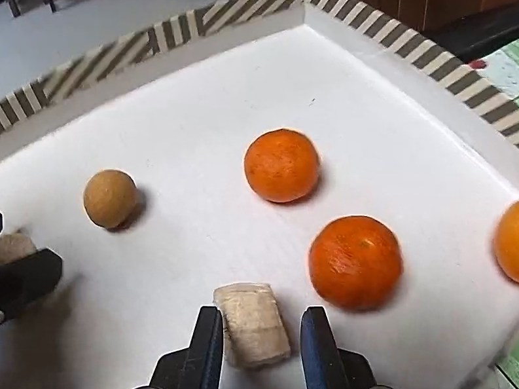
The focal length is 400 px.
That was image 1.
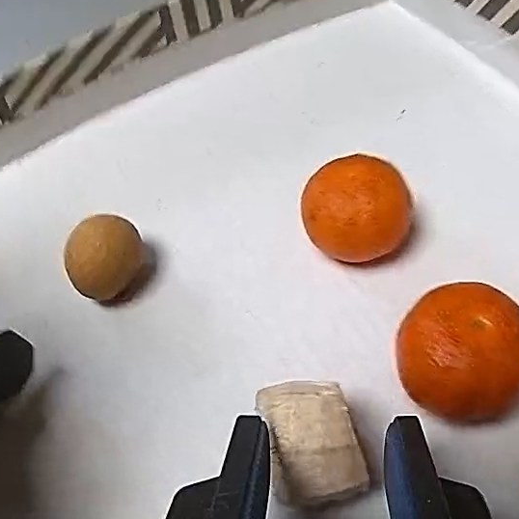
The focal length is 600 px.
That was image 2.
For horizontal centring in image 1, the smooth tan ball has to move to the right.
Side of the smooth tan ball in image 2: left.
